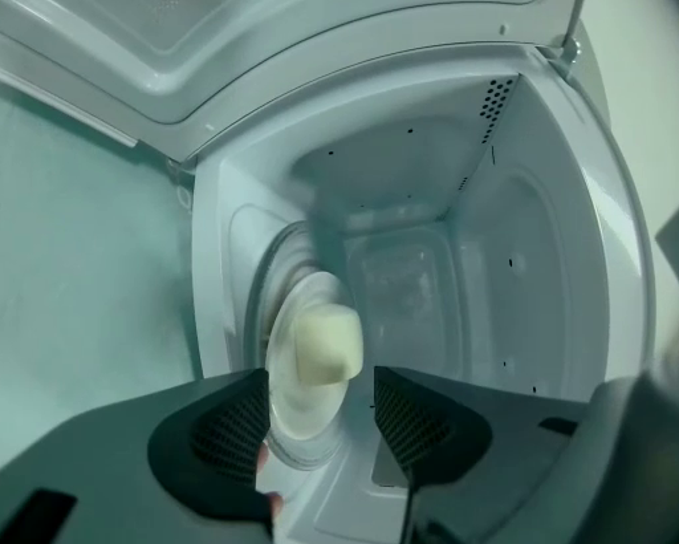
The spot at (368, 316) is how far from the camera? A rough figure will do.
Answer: 339 mm or so.
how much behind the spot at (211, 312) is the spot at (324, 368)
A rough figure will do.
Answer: It's 28 mm deeper.
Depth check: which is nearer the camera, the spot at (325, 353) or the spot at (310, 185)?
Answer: Closer: the spot at (325, 353)
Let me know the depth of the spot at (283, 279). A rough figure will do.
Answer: Close to 148 mm.
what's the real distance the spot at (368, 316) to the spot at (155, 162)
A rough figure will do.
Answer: That's roughly 337 mm.
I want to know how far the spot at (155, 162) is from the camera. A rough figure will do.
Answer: Its depth is about 99 mm.
